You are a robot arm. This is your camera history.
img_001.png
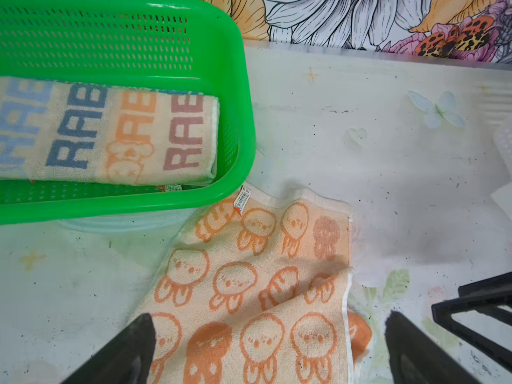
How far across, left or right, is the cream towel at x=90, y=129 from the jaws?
21.5 centimeters left
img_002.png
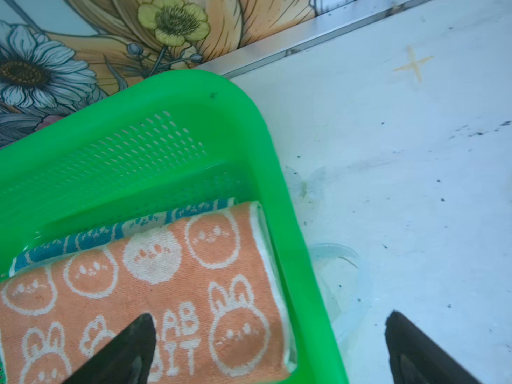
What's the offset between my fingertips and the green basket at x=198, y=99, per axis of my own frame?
4.7 centimeters left, 6.9 centimeters up, 10.6 centimeters forward
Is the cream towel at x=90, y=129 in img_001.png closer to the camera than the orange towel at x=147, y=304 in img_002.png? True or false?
False
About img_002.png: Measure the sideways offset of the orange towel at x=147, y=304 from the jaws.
10.3 centimeters left
